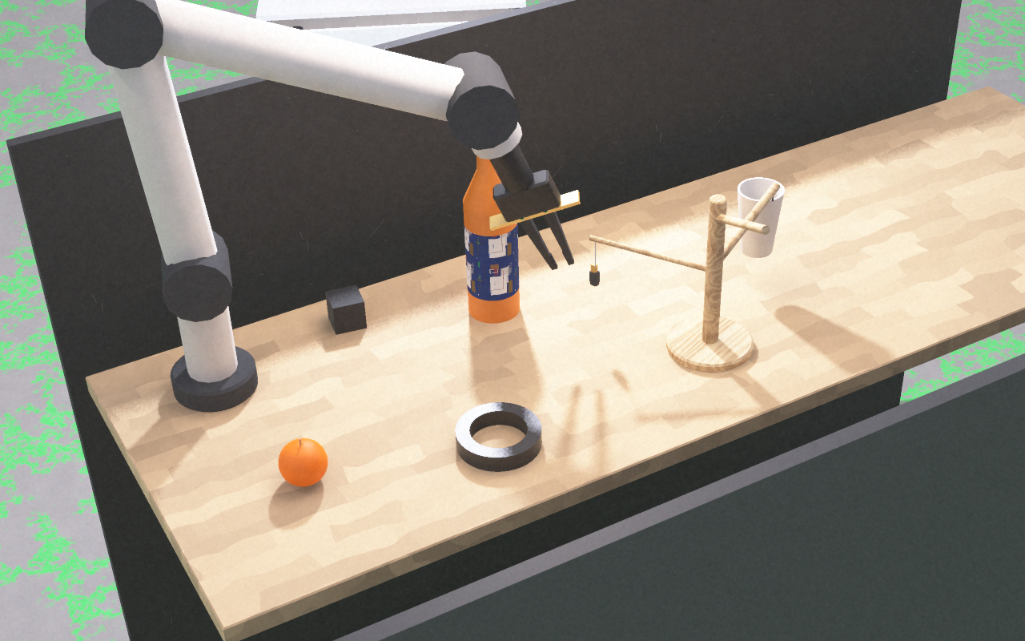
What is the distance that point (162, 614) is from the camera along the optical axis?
259.6cm

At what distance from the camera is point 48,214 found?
2116 mm

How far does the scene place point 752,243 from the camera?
7.215 ft

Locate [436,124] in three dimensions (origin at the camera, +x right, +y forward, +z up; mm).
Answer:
(-118, 2363, 302)

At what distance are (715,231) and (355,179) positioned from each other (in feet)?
1.968

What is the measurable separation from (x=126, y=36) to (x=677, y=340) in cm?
86.1

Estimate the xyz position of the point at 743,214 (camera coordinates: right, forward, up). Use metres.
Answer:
(0.329, 2.179, 0.151)

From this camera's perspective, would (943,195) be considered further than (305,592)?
Yes

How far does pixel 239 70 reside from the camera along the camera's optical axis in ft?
5.979

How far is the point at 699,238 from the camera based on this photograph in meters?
2.400

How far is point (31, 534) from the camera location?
3097 millimetres

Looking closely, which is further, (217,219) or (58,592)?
(58,592)

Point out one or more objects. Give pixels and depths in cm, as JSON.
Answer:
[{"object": "bottle", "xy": [489, 252], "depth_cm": 215.6}, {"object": "cup", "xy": [766, 216], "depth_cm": 216.6}]

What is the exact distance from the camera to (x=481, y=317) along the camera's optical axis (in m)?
2.227

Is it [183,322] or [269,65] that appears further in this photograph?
[183,322]

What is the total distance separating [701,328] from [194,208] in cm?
73.2

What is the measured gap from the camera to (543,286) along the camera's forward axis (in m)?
2.302

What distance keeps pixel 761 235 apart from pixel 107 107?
9.640 feet
